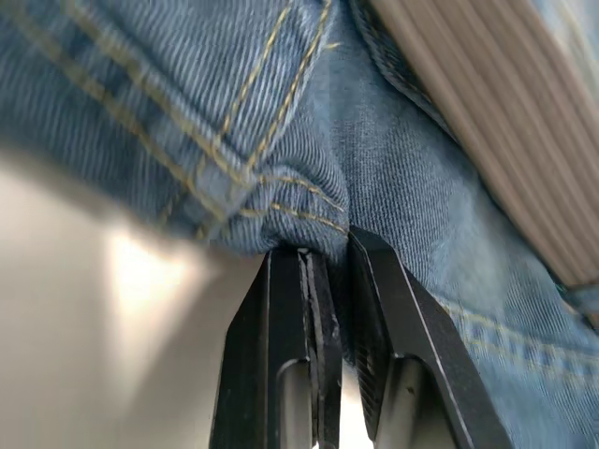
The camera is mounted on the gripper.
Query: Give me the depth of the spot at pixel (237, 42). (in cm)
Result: 6.9
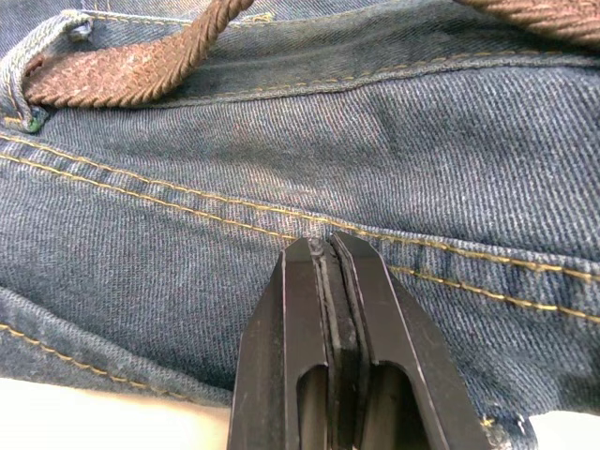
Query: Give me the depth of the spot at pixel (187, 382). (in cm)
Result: 9.1
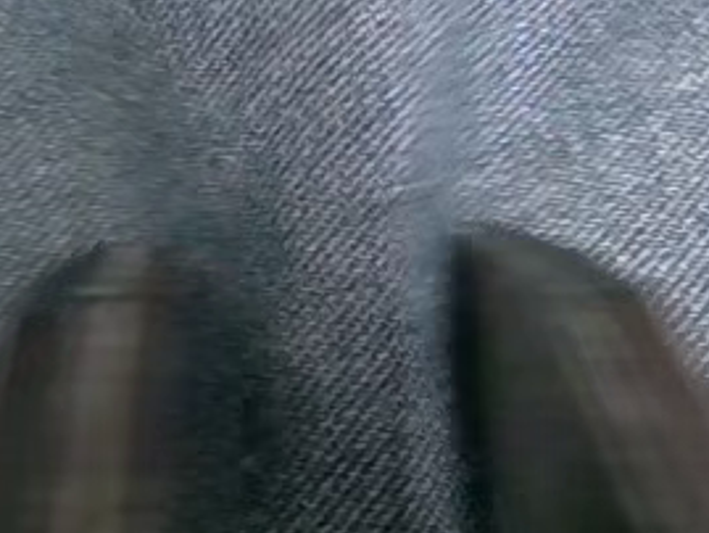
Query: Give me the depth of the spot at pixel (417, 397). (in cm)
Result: 9.1
